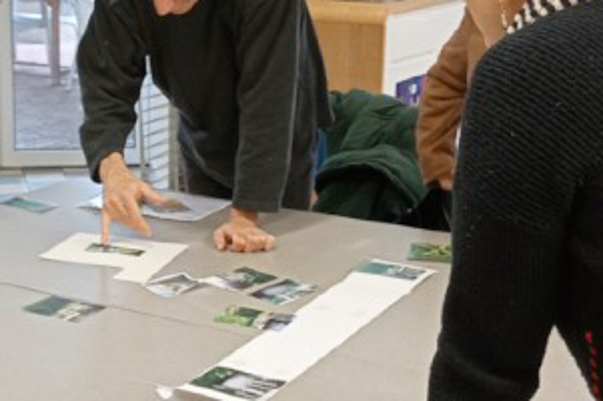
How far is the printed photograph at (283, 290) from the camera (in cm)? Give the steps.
Opposite edges: (248, 292), (317, 292)
Actual span: about 12.9 cm
Span in pixels = 317 - 248 = 69 px
Focal length: about 1250 px
Distance from the camera = focal length * actual span / span in pixels = 1250 * 12.9 / 69 = 233.7 cm
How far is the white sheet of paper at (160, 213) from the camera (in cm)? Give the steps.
Opposite edges: (85, 200), (221, 212)
Actual span: about 32.0 cm
Span in pixels = sqrt((221 - 85)^2 + (212 - 200)^2) = 137 px
Distance from the camera = focal length * actual span / span in pixels = 1250 * 32.0 / 137 = 292.0 cm
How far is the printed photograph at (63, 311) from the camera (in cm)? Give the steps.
Opposite edges: (23, 310), (103, 309)
Actual span: about 14.6 cm
Span in pixels = sqrt((103 - 23)^2 + (310 - 309)^2) = 80 px
Distance from the camera = focal length * actual span / span in pixels = 1250 * 14.6 / 80 = 228.1 cm
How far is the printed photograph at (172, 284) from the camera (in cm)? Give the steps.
Opposite edges: (147, 290), (200, 280)
Actual span: about 10.3 cm
Span in pixels = sqrt((200 - 147)^2 + (290 - 280)^2) = 54 px
Distance from the camera = focal length * actual span / span in pixels = 1250 * 10.3 / 54 = 238.4 cm
